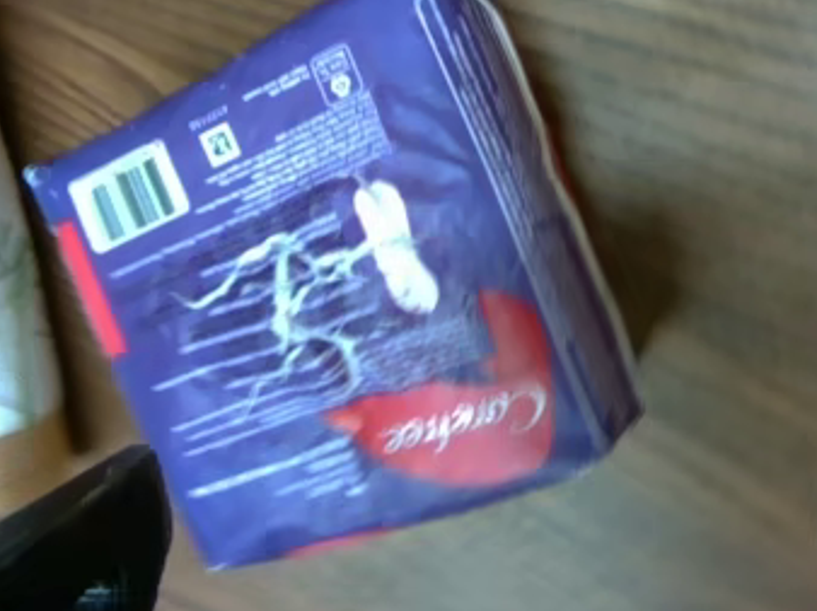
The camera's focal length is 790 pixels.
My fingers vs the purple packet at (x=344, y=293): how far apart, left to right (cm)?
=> Left: 3.3 centimeters
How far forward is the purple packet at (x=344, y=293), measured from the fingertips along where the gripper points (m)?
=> 0.079 meters
